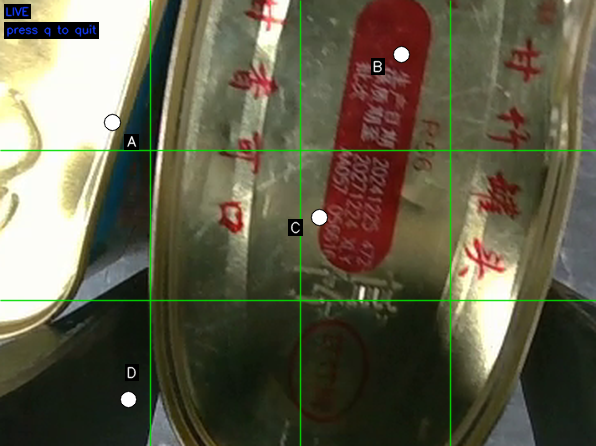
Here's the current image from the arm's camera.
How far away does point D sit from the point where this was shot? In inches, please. 4.9 in.
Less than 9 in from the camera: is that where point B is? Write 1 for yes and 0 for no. 1
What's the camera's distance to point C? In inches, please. 4.6 in.
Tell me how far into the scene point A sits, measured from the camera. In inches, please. 4.3 in.
